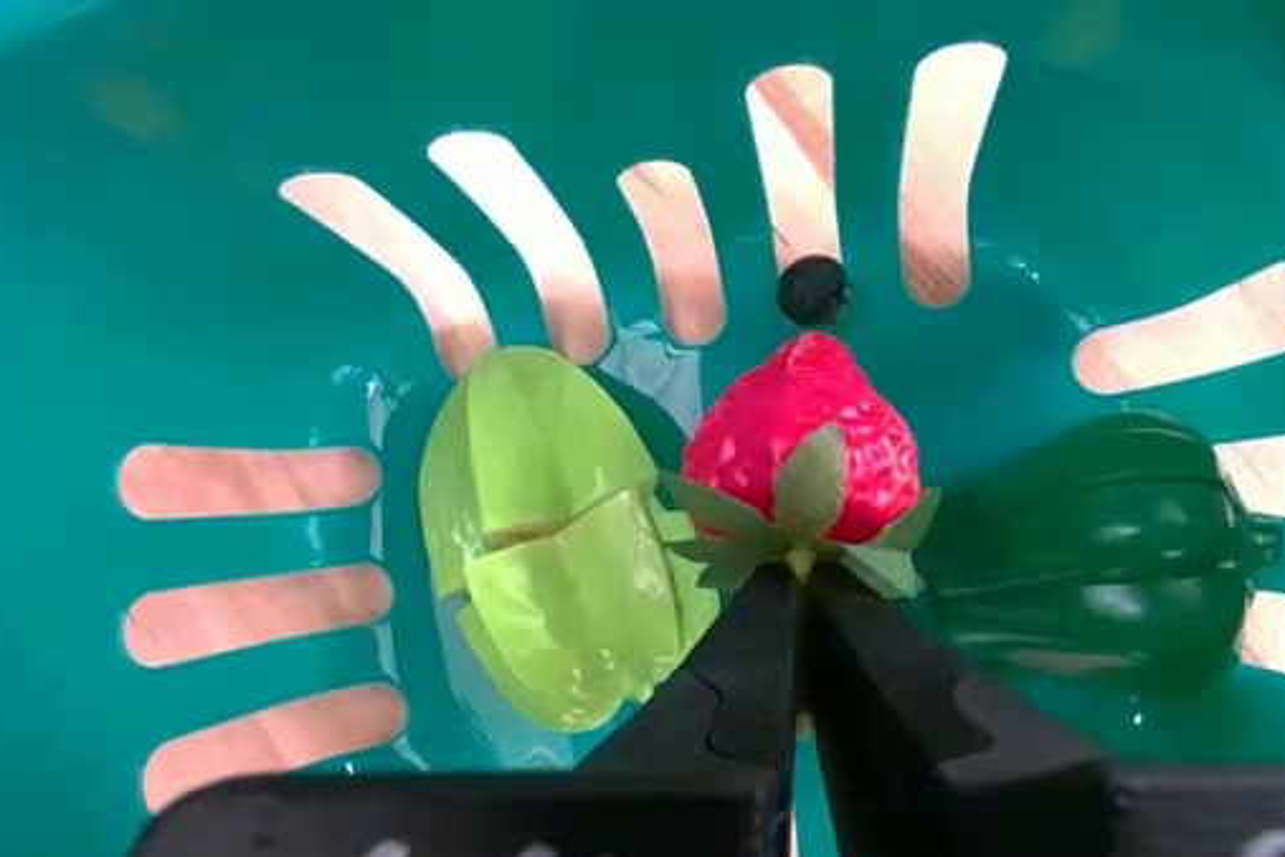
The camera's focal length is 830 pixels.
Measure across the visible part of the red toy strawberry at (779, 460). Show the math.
Real size ≈ 3.3 cm
Endpoints: (684, 455), (919, 469)
Size in the image = √((919 - 684)² + (469 - 455)²) = 235 px
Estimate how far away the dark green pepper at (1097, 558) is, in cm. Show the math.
Real size ≈ 4.4 cm
Endpoints: (1079, 673), (1120, 415)
Size in the image = √((1120 - 1079)² + (673 - 415)²) = 261 px
Depth = focal length × real size / size in the image = 830 × 4.4 / 261 = 14.0 cm
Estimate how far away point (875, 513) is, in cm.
10.9
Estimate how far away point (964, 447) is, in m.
0.17
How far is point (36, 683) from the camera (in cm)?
12.4
